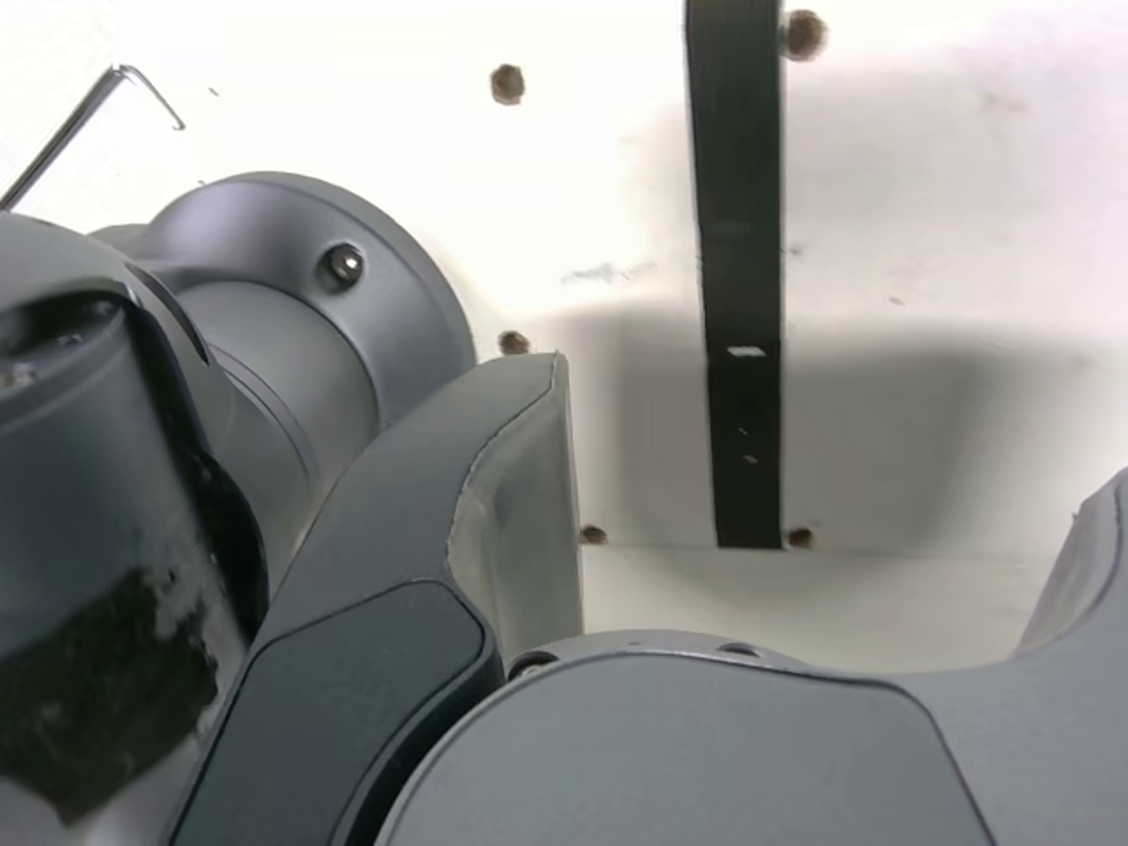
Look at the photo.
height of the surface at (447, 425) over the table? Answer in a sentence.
Its height is 9.2 centimeters.
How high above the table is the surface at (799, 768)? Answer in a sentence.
It's 13.6 centimeters up.
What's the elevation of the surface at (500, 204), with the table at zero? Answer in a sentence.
Its height is 0.0 centimeters.
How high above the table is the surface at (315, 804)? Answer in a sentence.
It's 14.3 centimeters up.
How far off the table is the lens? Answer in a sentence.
The camera is at 16.9 centimeters.
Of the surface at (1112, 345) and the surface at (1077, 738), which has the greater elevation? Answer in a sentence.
It's the surface at (1077, 738).
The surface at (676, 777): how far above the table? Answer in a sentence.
It's 13.8 centimeters up.
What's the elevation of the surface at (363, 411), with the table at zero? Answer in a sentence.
It's 2.9 centimeters up.
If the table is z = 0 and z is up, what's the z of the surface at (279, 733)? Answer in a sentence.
Its height is 13.8 centimeters.
